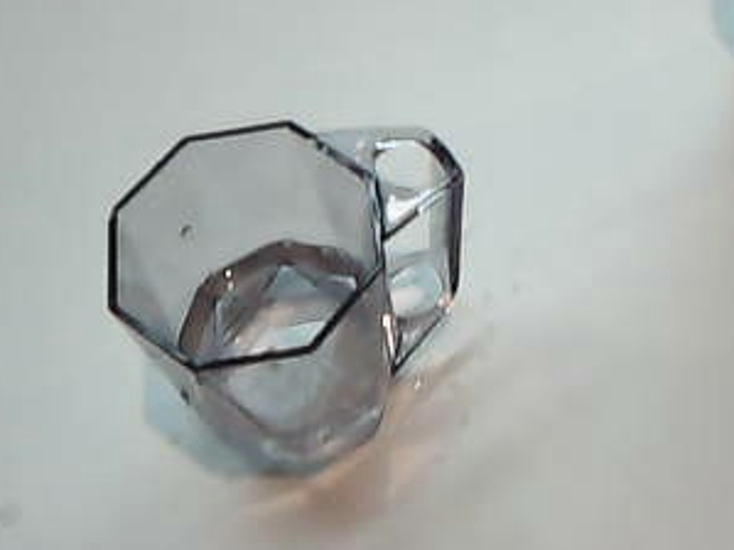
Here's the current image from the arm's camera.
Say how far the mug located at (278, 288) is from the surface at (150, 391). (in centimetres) 6 cm.
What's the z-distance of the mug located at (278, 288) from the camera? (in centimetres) 40 cm.
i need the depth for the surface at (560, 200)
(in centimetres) 43 cm.
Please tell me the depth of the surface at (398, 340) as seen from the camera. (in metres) 0.38 m.
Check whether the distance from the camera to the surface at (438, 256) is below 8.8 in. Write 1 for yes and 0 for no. 0
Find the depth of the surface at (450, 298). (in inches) 15 in.
